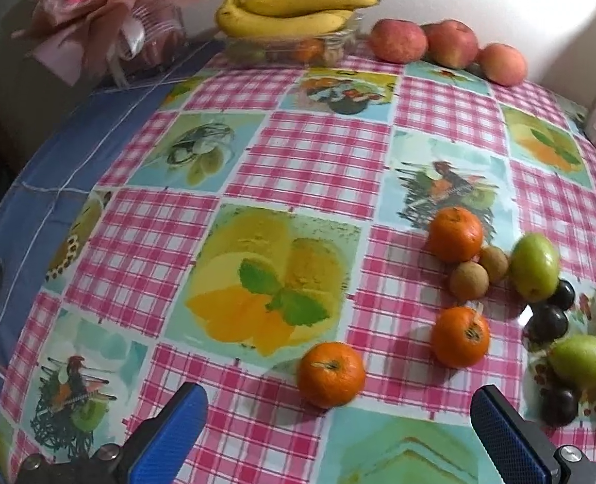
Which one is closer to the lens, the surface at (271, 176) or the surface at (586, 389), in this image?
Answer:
It looks like the surface at (586, 389) is nearer.
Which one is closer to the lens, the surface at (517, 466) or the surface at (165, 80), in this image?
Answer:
It looks like the surface at (517, 466) is nearer.
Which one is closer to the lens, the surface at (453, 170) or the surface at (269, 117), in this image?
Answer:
It looks like the surface at (453, 170) is nearer.
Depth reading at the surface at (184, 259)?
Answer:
Its depth is about 0.229 meters.
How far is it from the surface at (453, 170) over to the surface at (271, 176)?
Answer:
Close to 0.160 meters.
